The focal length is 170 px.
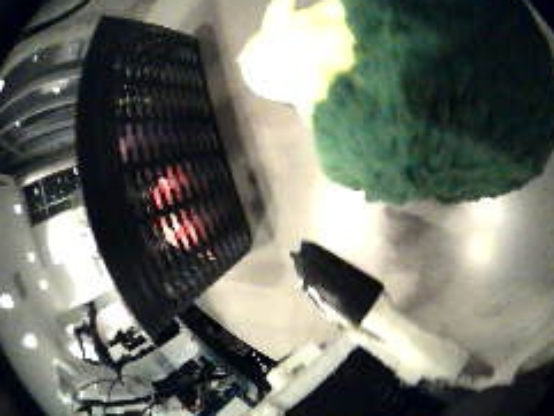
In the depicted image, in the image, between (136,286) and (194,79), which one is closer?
(136,286)

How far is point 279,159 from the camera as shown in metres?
0.144

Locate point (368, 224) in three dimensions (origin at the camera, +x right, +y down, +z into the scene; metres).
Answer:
(0.066, 0.012, 0.114)

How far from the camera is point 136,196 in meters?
0.104

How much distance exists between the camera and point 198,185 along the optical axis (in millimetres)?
149

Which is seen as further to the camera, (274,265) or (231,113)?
(274,265)

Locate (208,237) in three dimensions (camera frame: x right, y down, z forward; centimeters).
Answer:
(-6.3, 2.7, 15.0)

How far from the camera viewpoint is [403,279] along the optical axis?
0.107 meters

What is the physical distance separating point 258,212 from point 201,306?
445mm

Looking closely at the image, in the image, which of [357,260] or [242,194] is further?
[242,194]

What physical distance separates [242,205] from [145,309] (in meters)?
0.133

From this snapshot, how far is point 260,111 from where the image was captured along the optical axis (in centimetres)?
14.0

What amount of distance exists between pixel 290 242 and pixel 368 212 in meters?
0.079

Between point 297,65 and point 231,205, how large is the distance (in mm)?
138

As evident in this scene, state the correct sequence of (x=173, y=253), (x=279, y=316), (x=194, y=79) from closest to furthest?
1. (x=173, y=253)
2. (x=194, y=79)
3. (x=279, y=316)

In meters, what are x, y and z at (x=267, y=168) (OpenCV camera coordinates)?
(-0.009, -0.035, 0.154)

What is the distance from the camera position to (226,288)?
0.941ft

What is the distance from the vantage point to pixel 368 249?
4.69 inches

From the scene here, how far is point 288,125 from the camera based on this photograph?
12.9 cm

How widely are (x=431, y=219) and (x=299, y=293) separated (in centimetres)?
14.7

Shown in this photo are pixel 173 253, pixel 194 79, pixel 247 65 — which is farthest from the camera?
pixel 194 79

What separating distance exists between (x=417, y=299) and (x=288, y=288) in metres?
0.131

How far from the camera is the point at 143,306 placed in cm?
9.2
